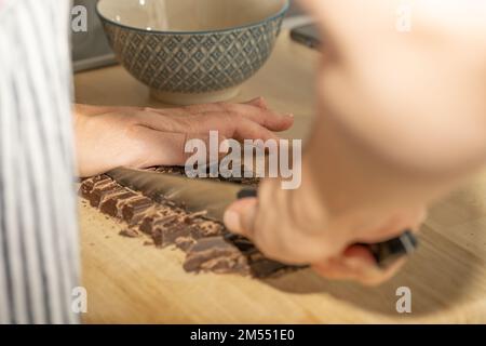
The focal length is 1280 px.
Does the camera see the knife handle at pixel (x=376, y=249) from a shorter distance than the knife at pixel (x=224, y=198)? yes
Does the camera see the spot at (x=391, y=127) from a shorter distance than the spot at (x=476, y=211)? yes
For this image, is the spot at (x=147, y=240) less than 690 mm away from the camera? no
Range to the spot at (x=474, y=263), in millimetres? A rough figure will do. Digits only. 1047
